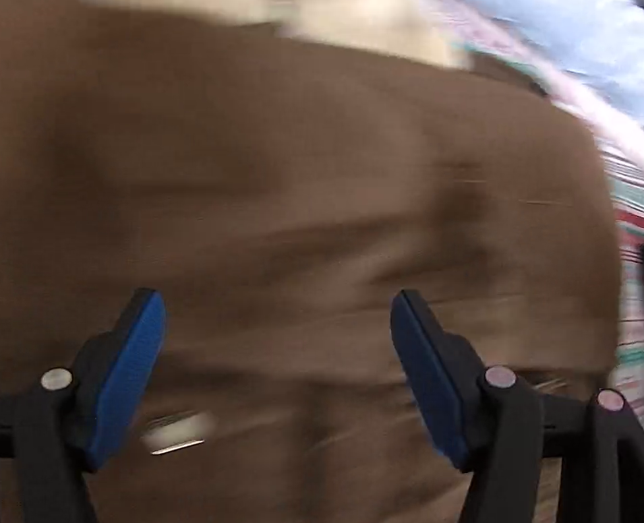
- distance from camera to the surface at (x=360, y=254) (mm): 181
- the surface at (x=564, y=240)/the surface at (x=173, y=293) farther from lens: surface at (x=564, y=240)
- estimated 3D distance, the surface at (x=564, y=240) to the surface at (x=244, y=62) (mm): 216
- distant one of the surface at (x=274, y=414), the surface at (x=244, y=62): surface at (x=244, y=62)
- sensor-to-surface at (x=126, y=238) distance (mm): 146
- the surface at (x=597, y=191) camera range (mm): 254
